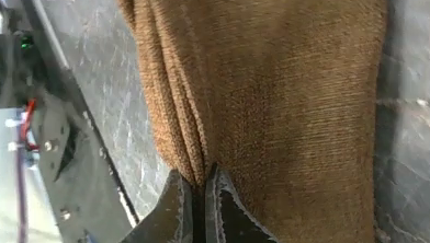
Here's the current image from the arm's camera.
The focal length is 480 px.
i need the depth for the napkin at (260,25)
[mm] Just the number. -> 137
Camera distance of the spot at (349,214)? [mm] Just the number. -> 142
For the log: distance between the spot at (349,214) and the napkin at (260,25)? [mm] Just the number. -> 62
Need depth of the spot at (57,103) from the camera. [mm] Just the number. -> 359
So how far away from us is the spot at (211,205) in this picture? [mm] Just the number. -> 111
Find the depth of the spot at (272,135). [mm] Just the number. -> 141
